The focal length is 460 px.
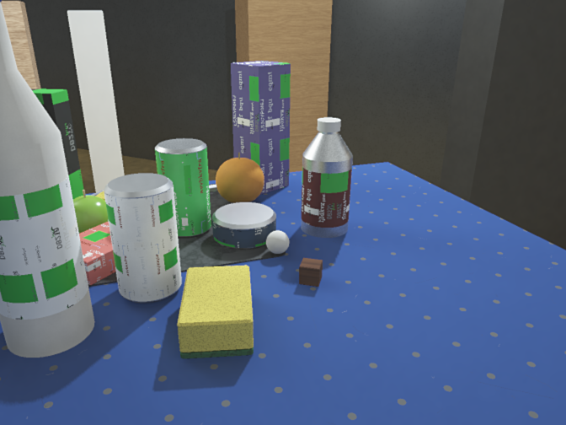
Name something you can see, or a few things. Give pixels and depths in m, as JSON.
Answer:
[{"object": "ball", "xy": [277, 242], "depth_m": 0.560}, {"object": "can", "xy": [243, 225], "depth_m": 0.572}, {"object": "block", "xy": [310, 271], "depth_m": 0.504}]

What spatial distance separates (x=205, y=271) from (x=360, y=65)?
97.09 inches

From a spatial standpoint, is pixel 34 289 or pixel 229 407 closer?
pixel 229 407

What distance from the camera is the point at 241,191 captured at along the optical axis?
69.5 centimetres

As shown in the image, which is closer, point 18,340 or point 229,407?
point 229,407

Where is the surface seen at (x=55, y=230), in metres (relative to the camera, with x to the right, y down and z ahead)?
(-0.186, 0.015, 0.372)

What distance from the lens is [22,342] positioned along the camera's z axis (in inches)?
15.44

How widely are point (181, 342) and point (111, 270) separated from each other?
17.9 cm

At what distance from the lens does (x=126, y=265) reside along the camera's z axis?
45.3cm

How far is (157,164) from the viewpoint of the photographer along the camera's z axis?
587 mm

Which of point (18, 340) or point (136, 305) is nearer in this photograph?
point (18, 340)

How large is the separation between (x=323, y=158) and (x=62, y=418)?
1.299ft

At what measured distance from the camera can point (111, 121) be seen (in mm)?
2353

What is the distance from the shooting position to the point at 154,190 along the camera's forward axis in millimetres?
434

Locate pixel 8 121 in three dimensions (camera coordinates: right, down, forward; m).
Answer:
(-0.200, -0.067, 0.332)

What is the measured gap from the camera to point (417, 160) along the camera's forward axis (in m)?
2.742

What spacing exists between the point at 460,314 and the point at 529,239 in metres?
0.230

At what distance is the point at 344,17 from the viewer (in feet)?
8.659
